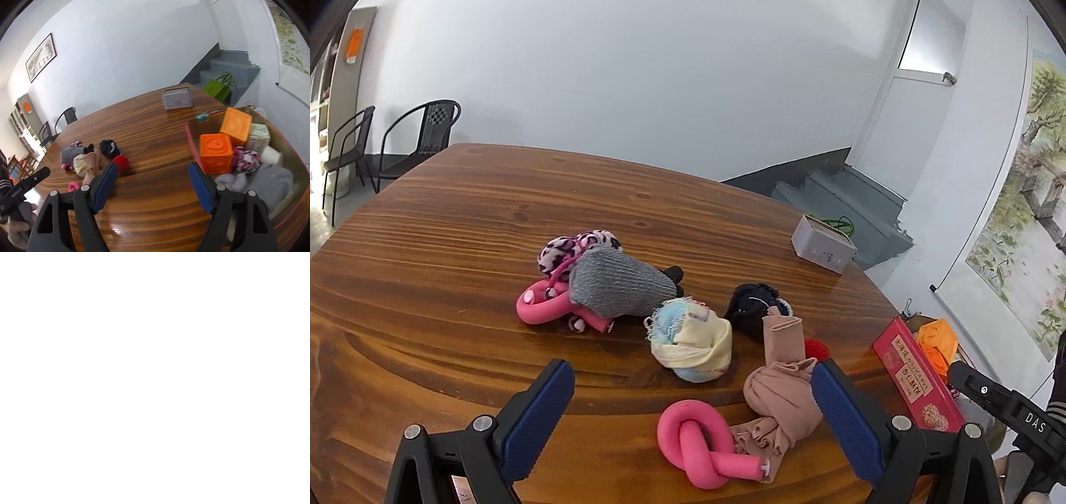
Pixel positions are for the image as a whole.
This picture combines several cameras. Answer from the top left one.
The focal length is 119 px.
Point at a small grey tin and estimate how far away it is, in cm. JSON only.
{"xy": [177, 98], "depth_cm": 40.9}
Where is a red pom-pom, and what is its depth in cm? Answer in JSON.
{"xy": [121, 162], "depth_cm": 24.0}
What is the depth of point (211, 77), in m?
1.336
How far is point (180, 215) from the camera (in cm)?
14.9
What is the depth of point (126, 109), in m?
0.595
